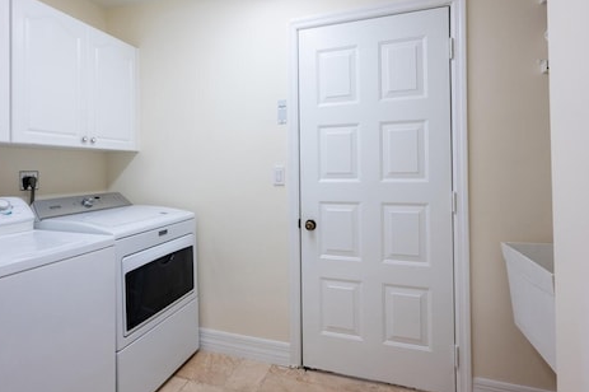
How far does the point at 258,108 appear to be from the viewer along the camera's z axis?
206 cm

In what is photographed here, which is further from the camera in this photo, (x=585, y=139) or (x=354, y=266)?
(x=354, y=266)

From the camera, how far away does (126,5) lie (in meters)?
2.26

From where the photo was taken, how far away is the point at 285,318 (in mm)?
2158

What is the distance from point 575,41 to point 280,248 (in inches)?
65.1

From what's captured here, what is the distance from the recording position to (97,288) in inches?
55.7

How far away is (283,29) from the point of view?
77.8 inches

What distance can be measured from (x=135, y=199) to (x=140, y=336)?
1.06 metres

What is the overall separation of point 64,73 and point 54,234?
92 cm

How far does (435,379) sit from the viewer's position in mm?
1948

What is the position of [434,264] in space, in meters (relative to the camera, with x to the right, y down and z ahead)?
(0.74, 0.36, 1.89)

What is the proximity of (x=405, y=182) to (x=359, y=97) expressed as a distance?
550 mm

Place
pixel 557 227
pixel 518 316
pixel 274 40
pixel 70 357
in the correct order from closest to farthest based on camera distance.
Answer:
pixel 557 227, pixel 70 357, pixel 518 316, pixel 274 40

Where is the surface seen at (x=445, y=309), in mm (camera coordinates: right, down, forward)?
(797, 597, 1901)

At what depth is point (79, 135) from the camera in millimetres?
1831

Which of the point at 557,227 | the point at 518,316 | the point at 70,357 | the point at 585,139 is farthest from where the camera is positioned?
the point at 518,316

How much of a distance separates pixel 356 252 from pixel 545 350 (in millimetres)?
878

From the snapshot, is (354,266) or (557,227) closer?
(557,227)

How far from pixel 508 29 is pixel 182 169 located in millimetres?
2066

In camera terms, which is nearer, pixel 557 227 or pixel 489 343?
pixel 557 227

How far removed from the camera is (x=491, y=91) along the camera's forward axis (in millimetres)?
1727

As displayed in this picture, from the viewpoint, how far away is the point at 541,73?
5.45 ft

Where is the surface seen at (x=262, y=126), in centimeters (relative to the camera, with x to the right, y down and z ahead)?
(-21, -46, 207)
